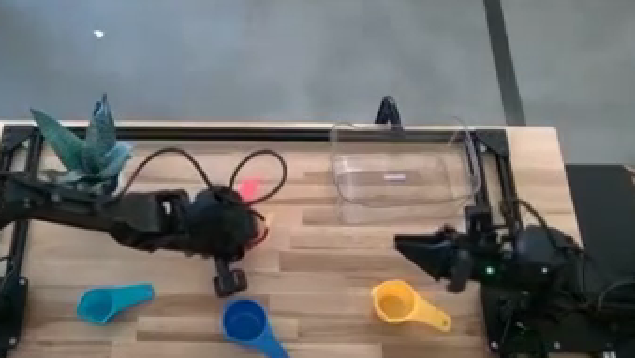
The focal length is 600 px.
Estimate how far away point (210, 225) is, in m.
0.848
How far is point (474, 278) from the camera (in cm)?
86.5
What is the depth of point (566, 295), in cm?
82.5
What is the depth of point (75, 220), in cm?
76.3
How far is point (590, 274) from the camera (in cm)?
84.2
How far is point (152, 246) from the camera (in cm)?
83.9
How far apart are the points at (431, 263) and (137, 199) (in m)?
0.429
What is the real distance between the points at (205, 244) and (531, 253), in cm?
45.4
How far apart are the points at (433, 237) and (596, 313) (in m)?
0.280
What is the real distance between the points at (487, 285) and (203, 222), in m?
0.421
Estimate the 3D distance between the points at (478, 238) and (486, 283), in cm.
6.9
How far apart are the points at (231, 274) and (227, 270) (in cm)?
1.0
